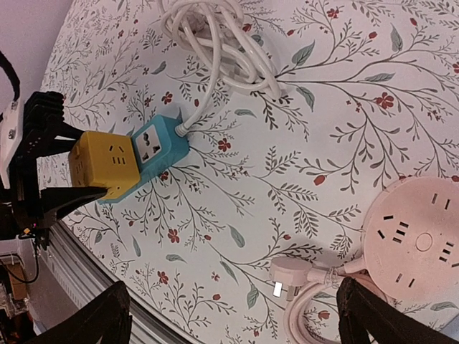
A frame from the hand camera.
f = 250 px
1. Verify: TCP axis passes within 1 inch of the strip at (156, 151). Answer yes or no.
No
2. Is the cube at (104, 165) right of the gripper or left of it?
Left
3. Approach-axis distance from fingertips to the cube at (104, 165), please. Round it.
Approx. 6 inches
